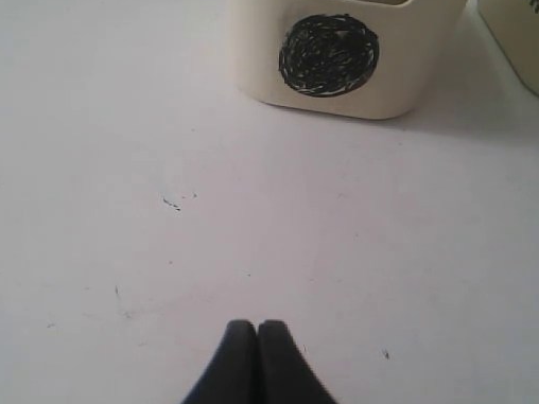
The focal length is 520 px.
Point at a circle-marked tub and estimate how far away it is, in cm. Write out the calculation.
Location: (261, 64)
Edge pixels: (235, 54), (438, 54)
Apparent size = 438 − 235 = 203 px
Real size ≈ 10.9 cm
Depth = focal length × real size / apparent size = 520 × 10.9 / 203 = 27.9 cm
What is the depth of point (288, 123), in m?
0.313
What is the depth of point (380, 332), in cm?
22.6
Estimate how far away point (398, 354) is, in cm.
21.9
